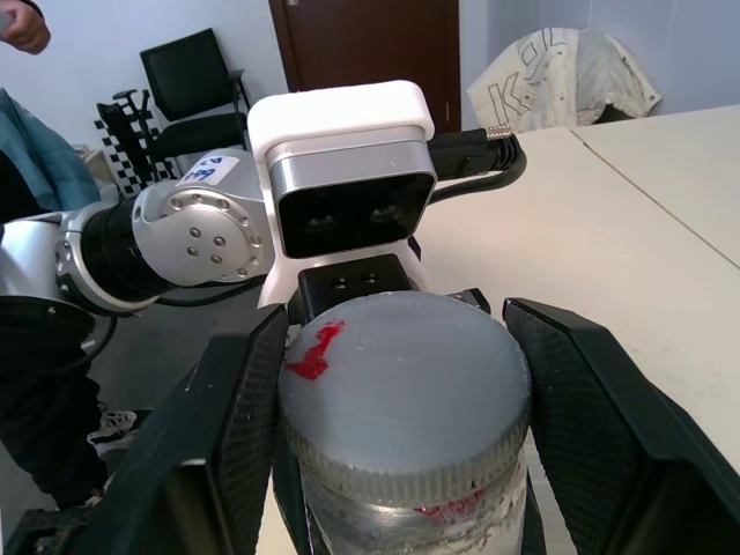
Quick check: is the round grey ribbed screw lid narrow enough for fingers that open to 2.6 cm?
no
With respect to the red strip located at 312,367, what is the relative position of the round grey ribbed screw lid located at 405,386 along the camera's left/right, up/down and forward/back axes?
right by 1.7 cm, down by 0.2 cm, back by 0.6 cm
